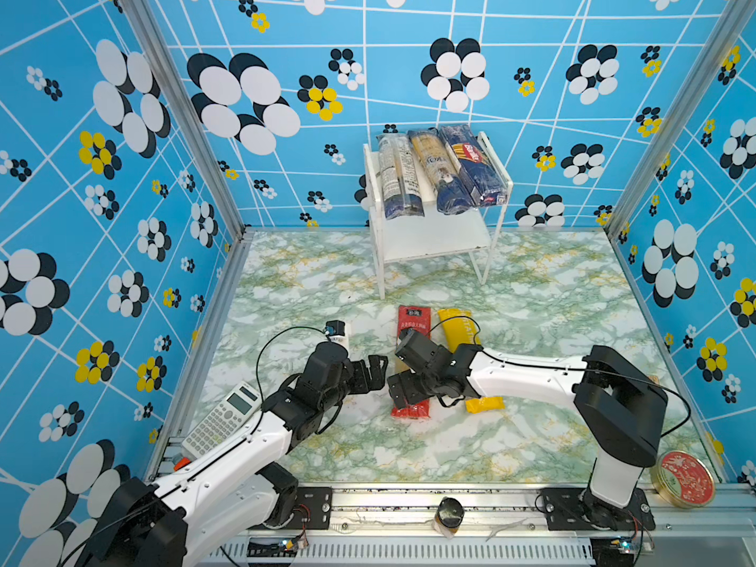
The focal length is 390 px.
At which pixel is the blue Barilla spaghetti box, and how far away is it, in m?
(473, 160), 0.831 m
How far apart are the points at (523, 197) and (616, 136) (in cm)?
28.5
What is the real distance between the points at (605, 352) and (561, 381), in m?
0.066
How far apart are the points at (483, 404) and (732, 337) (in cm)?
53.9
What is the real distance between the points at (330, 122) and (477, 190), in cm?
44.9
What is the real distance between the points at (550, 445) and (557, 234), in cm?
63.6
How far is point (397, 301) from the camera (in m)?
1.063
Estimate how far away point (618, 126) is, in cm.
100.1
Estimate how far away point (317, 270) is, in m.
1.135
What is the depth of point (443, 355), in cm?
69.1
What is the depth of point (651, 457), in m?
0.454
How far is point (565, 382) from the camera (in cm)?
49.8
